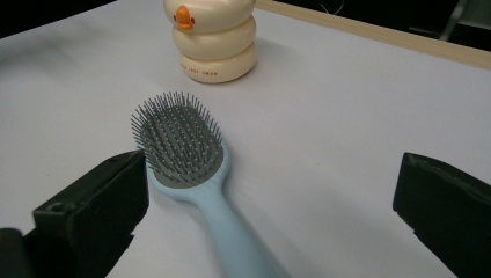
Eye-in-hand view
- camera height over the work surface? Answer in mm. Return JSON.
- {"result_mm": 187}
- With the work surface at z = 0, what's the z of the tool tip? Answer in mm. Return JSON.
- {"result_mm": 99}
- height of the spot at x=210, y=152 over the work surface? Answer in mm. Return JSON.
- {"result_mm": 24}
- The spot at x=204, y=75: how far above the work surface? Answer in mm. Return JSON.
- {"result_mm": 17}
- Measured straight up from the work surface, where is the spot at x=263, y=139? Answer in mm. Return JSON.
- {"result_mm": 0}
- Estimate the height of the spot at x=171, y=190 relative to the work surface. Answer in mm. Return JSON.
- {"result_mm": 18}
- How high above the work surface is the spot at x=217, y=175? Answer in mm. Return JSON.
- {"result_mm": 18}
